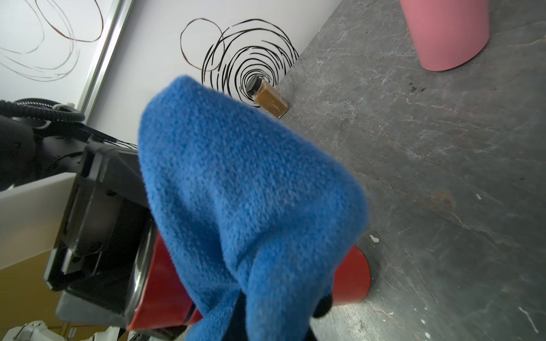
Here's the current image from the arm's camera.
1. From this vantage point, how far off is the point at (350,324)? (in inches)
8.8 in.
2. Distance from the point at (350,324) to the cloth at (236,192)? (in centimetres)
25.7 cm.
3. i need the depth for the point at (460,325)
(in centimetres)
16.6 cm.
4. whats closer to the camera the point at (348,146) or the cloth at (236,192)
The cloth at (236,192).
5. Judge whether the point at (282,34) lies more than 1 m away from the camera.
No.
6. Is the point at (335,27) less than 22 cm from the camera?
No.
